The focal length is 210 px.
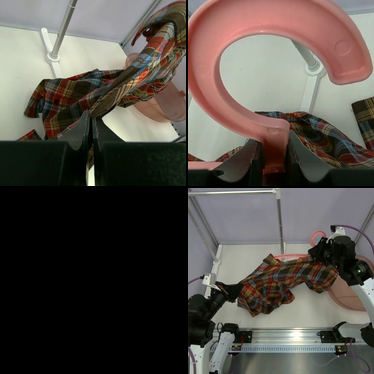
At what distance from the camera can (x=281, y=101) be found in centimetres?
63.1

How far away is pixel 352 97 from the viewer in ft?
1.787

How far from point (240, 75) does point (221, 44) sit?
2.212 feet

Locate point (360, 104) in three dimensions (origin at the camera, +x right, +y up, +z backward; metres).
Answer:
(0.198, -0.029, -0.515)

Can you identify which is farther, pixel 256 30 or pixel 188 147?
pixel 188 147

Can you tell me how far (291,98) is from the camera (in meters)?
0.621

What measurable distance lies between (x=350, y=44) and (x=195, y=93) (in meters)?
0.072

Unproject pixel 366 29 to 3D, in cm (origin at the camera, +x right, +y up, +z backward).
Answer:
(24.6, 18.4, -60.7)

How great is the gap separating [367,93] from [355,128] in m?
0.096

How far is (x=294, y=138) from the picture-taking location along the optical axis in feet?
0.399

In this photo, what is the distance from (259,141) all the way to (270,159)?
0.014 meters

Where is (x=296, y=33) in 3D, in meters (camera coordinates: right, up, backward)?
(0.006, 0.024, -0.084)

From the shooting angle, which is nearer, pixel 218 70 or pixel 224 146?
pixel 218 70

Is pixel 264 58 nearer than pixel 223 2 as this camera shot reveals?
No

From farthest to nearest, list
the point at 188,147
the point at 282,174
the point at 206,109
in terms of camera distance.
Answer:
1. the point at 188,147
2. the point at 282,174
3. the point at 206,109

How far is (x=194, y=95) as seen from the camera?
0.097 metres

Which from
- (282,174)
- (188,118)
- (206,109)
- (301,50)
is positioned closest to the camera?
(206,109)

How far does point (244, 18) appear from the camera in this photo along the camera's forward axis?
82 mm

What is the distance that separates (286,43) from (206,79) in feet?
2.106

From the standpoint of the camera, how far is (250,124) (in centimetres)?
10.7

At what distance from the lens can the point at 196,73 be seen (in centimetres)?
9.3

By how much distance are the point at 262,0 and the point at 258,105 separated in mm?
596

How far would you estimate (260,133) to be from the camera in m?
0.110
